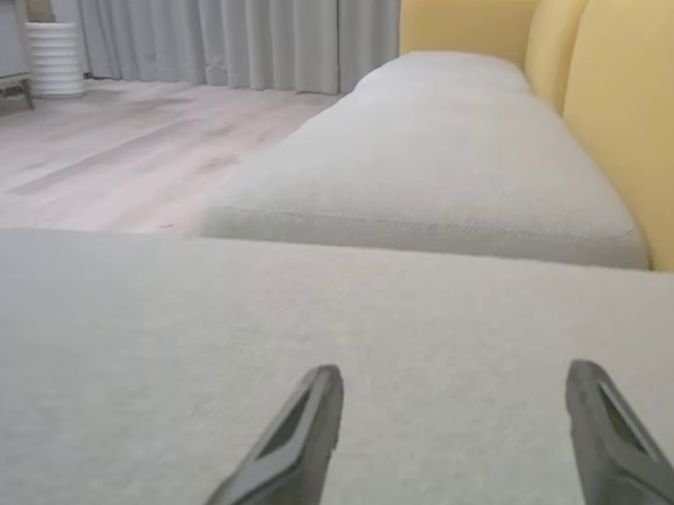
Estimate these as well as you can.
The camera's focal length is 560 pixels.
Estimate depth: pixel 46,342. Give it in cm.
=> ~32.6cm.
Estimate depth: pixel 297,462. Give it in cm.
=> ~8.4cm.
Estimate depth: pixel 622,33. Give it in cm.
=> ~100.3cm.
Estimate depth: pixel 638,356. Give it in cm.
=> ~29.5cm.
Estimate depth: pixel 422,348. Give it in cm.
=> ~30.7cm.
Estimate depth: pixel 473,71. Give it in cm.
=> ~191.5cm.
